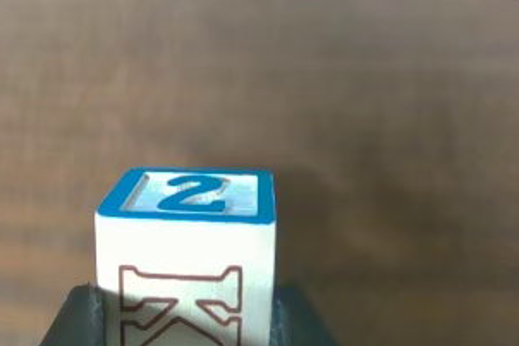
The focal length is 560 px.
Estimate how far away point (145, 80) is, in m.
0.187
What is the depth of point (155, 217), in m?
0.089
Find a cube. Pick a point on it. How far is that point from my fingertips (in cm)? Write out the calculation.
Where the fingertips would meet: at (177, 331), depth ≈ 9.5 cm
Cube: at (186, 217), depth ≈ 9.0 cm
Ahead = object depth − fingertip depth = 9.0 − 9.5 = -0.5 cm
Right of the fingertips ≈ 0.1 cm
Down from the fingertips ≈ -2.0 cm
Total distance = √(ahead² + right² + down²) = √((-0.5)² + 0.1² + (-2.0)²) = 2.1 cm
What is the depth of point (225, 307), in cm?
8.9
